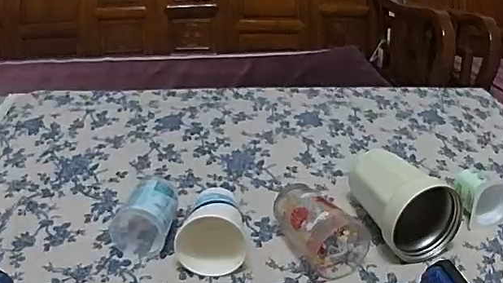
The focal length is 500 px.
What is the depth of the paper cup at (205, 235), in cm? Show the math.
Actual size ≈ 7.3 cm
Edges: (173, 245), (243, 224)
Size in pixels = sqrt((243 - 173)^2 + (245 - 224)^2) = 73 px
Distance from the camera = focal length * actual size / size in pixels = 500 * 7.3 / 73 = 50.0 cm
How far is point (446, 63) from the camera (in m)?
1.025
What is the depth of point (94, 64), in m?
1.470
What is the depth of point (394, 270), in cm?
49.0
